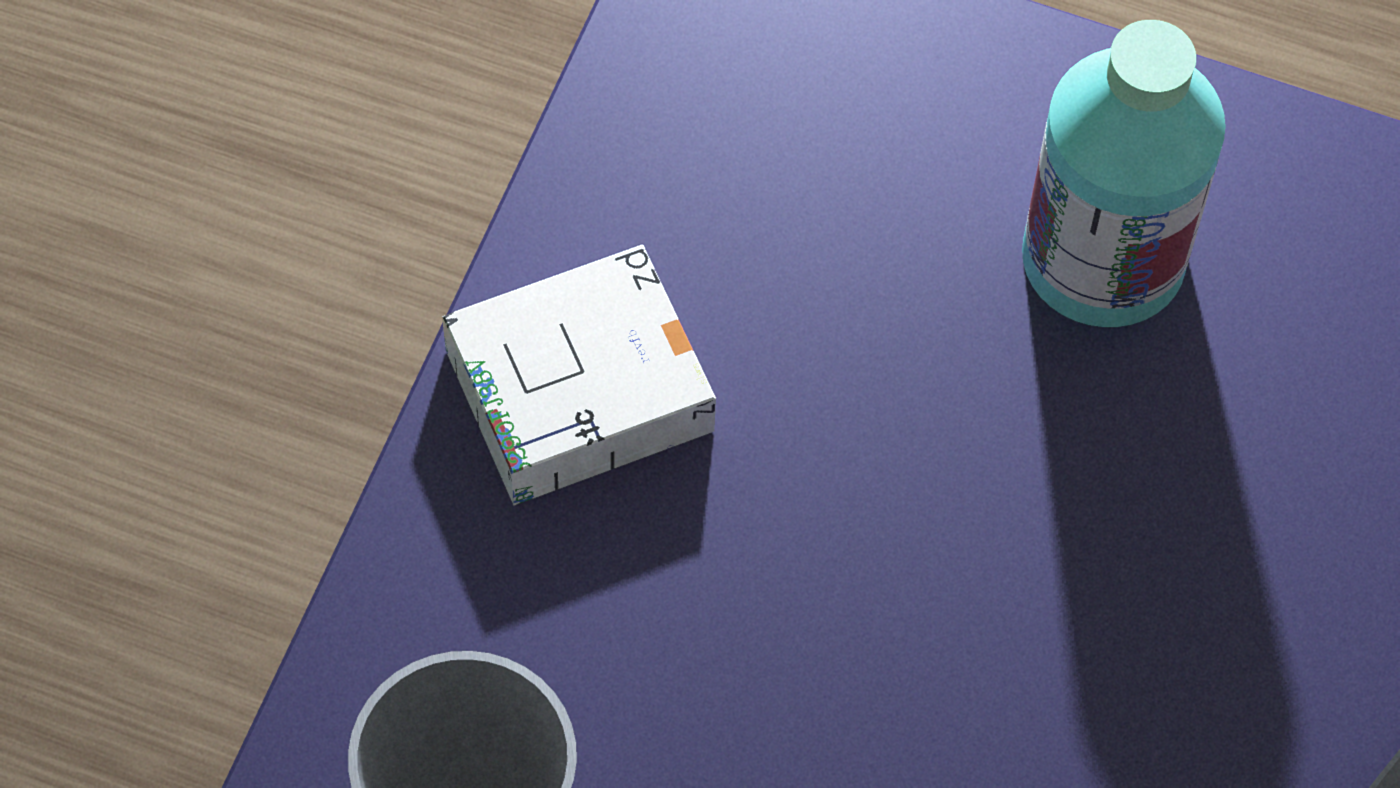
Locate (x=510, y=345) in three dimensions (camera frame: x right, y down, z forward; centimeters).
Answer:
(-7.0, -1.8, 128.7)

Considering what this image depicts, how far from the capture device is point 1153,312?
1.328m

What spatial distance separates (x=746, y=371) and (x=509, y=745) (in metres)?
0.195

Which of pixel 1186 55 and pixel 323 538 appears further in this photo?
pixel 323 538

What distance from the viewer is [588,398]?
1.277m

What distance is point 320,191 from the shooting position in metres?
2.061

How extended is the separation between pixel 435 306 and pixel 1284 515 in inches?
32.65

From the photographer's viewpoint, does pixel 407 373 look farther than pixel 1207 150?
Yes

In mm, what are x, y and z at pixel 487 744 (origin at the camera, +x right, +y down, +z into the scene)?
(-74, 122, 1202)

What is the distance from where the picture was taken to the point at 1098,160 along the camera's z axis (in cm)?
123.8

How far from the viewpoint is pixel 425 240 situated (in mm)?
2047

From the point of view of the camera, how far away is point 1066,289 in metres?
1.312

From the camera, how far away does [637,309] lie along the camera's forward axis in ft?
4.248

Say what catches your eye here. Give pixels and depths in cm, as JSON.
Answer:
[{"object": "bottle", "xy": [1123, 178], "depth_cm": 123.7}]

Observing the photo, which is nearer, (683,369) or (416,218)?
(683,369)

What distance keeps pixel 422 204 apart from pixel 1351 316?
2.759 feet

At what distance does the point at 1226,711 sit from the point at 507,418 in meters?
0.283

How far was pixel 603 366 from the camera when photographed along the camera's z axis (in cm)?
128.4
